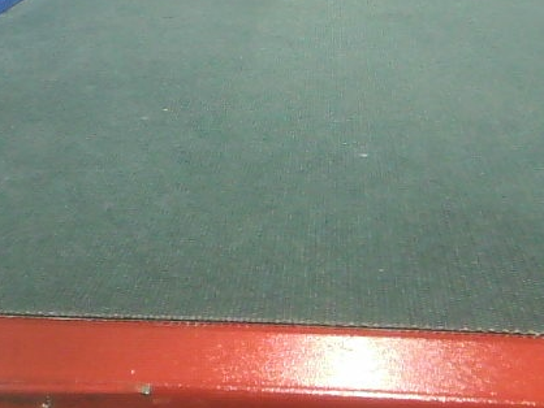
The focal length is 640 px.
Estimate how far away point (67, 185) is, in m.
0.371
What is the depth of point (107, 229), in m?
0.327
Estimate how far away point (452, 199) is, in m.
0.344
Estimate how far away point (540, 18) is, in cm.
65.6
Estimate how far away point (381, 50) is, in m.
0.581
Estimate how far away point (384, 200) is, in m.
0.345
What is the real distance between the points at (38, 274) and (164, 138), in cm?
14.5
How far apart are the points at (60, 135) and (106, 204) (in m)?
0.098
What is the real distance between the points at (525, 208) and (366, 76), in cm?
21.1
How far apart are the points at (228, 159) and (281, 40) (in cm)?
24.5
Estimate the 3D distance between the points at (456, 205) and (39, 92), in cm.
33.0
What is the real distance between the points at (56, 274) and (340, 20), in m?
0.450
